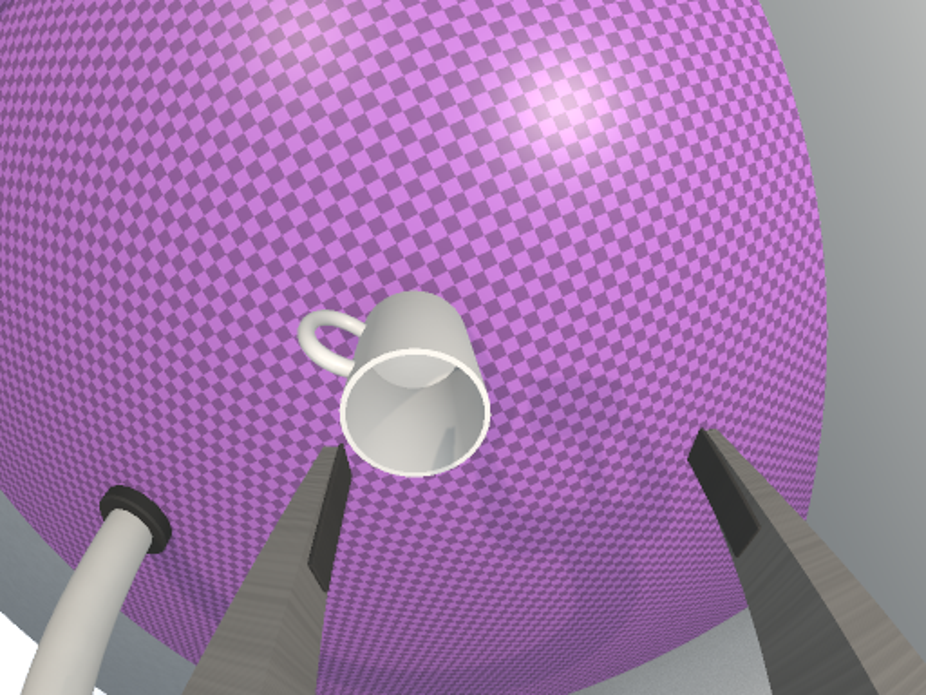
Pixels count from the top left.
How far is it, along the gripper's heading, from the fingertips to the mug?
16.2 cm.

How far is it, along the gripper's heading, from the fingertips to pixel (167, 507)?
12.9 cm.

How far is it, along the gripper's heading, from the fingertips to pixel (489, 366)?
18.0 cm.

How far is it, along the gripper's heading, from the fingertips to pixel (621, 342)?
19.1 cm.

which way in the cam pic up or down so the jaws face pixel (167, 507)
Down.

So is the mug left of the fingers, or right of them?
Left.

